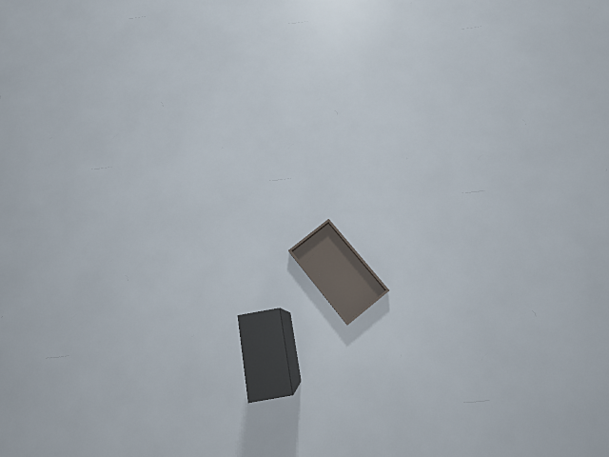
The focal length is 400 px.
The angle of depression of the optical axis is 75°.
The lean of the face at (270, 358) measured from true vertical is 90°.
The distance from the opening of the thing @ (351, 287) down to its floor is 0.8 cm.
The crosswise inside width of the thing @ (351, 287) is 5.2 cm.
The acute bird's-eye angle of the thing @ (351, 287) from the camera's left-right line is 52°.
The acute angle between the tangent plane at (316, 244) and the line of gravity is 90°.
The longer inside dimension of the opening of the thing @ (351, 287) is 9.6 cm.
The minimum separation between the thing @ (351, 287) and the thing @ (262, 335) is 3.9 cm.
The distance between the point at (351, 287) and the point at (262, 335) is 13.2 cm.
